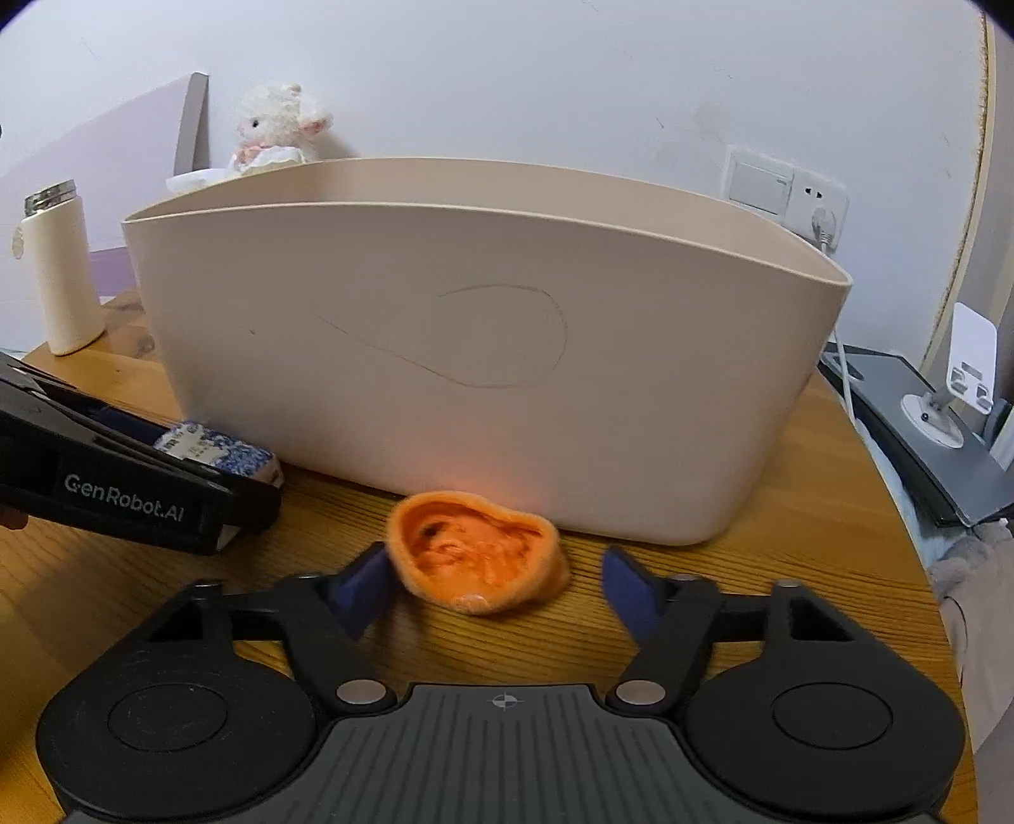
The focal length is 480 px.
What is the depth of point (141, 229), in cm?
12.7
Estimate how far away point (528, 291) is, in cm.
11.4
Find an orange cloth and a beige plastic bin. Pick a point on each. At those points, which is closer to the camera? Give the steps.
Orange cloth: at (466, 553), depth ~ 15.1 cm
Beige plastic bin: at (596, 353), depth ~ 12.1 cm
Compare the depths: 12.1 < 15.1
Answer: beige plastic bin
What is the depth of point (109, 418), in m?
0.153
